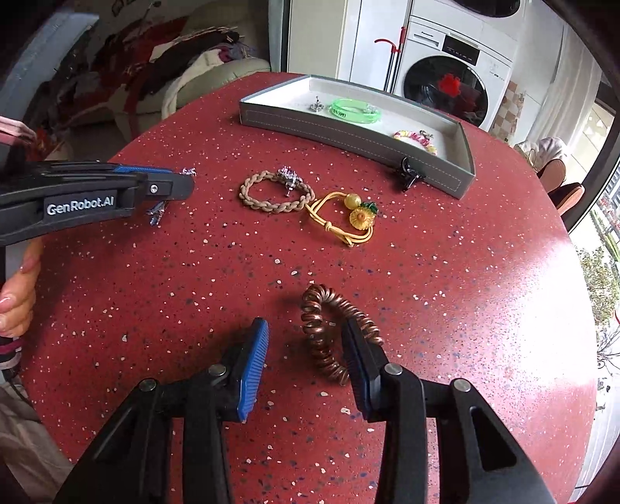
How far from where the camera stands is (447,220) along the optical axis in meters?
0.20

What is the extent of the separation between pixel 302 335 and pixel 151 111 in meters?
1.34

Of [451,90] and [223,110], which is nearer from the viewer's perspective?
[223,110]

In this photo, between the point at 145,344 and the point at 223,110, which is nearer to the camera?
the point at 145,344

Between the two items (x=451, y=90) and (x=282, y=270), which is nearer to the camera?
(x=282, y=270)

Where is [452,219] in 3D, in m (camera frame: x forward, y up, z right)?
(0.199, 0.045, 0.146)

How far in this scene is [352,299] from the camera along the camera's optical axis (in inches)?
5.89

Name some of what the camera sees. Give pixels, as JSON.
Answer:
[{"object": "brown spiral hair tie", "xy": [320, 329]}]

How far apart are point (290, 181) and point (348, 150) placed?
0.322ft

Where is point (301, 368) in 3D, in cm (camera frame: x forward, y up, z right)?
(12.5, -5.8, -0.1)

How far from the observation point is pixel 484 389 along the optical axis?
0.11 metres

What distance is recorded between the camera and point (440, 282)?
159 mm

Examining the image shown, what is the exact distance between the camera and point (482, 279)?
0.536ft

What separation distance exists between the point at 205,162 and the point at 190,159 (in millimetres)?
24

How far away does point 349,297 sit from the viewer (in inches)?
5.91

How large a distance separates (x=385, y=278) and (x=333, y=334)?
6.1 centimetres

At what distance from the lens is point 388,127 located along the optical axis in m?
0.29

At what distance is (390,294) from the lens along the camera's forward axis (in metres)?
0.15
